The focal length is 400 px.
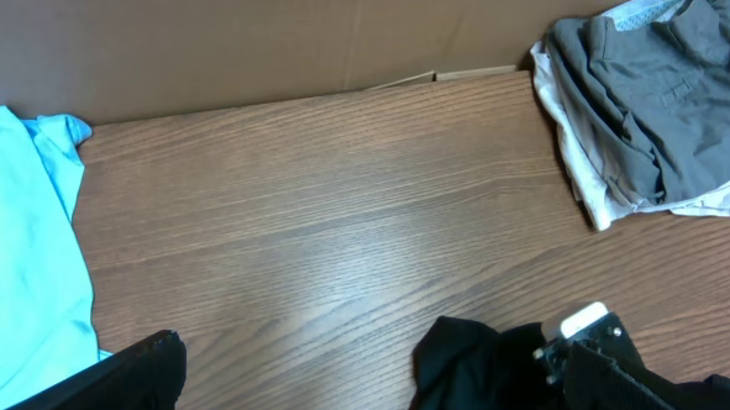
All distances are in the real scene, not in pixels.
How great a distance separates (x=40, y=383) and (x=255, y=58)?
0.37 metres

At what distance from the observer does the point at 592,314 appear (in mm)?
261

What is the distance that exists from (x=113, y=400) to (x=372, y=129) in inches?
18.18

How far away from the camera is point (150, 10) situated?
0.34 meters

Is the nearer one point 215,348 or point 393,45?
point 215,348

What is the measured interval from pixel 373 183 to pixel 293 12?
7.98 inches

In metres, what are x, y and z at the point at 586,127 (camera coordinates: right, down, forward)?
(0.286, -0.100, 0.508)

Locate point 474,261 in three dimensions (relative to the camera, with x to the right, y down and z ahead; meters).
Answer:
(0.132, 0.067, 0.475)

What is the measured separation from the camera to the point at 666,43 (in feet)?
1.72

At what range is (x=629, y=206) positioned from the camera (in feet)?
1.61

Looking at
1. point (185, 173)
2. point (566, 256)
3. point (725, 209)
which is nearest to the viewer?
point (185, 173)

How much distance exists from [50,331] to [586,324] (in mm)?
460

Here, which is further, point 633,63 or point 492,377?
point 633,63

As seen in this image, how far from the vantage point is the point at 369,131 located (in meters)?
0.51

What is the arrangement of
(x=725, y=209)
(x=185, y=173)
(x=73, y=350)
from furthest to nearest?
(x=725, y=209)
(x=185, y=173)
(x=73, y=350)

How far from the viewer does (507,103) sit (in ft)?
1.82

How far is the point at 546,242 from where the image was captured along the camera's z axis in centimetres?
49.5

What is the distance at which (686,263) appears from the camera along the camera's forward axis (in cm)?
51.4

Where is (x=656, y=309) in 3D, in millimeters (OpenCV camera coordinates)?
(369, 132, 488)

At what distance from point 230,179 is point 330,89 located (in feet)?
0.57

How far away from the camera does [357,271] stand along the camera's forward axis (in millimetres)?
452

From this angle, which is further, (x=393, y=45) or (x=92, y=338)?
(x=393, y=45)

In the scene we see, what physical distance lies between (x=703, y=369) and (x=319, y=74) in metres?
0.59
